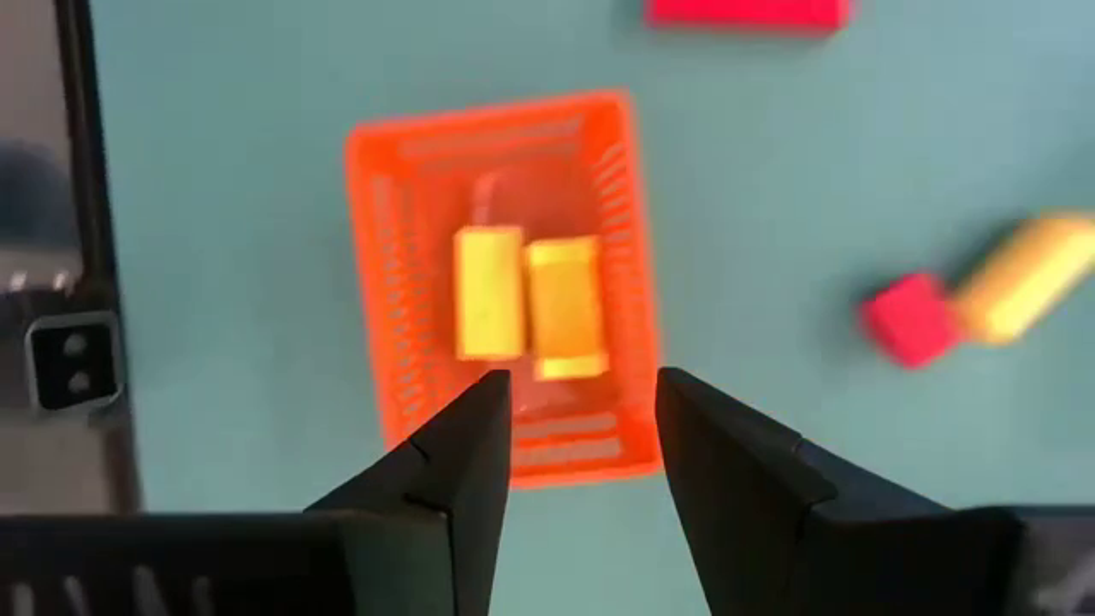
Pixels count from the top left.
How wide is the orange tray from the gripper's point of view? about 11.5 centimeters
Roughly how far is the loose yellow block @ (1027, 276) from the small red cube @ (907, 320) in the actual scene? about 5.2 centimeters
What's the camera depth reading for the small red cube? about 25.1 centimeters
